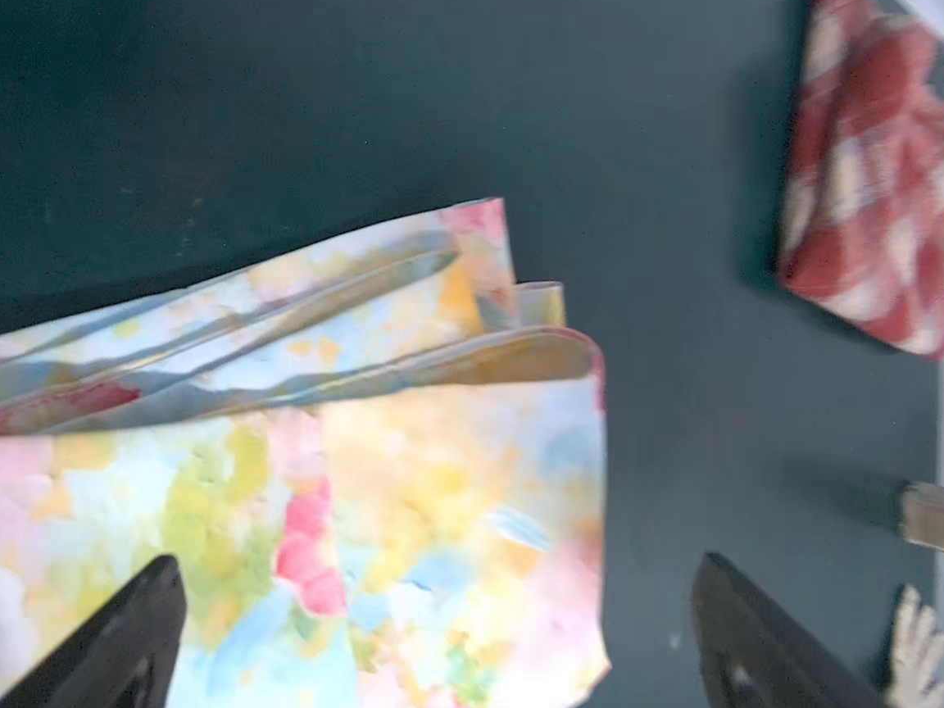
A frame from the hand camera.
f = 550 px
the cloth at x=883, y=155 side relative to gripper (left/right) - Right
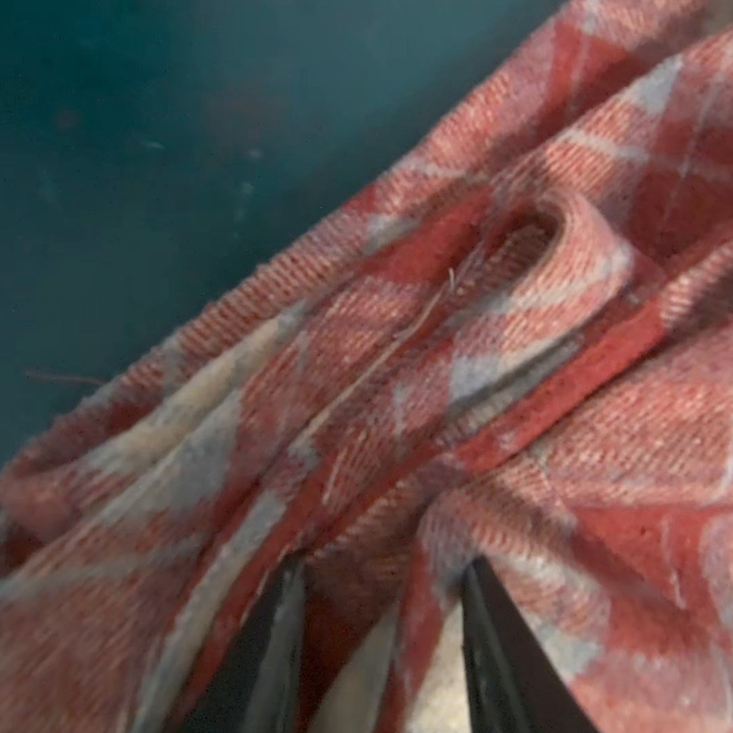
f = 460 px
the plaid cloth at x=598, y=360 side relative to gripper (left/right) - Right
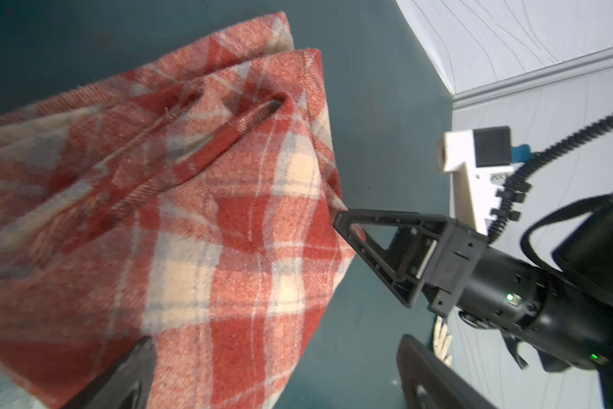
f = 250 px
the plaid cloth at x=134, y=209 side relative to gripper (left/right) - Left
